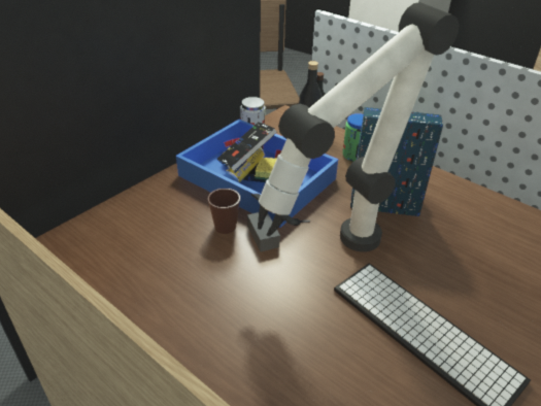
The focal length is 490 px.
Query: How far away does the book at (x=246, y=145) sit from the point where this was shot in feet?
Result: 4.9 feet.
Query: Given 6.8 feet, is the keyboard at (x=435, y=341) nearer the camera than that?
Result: Yes.
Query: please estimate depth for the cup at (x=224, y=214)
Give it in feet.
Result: 4.2 feet.
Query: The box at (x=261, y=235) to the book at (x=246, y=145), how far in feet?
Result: 1.1 feet.
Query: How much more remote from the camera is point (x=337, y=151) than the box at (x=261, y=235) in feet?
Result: 1.3 feet.
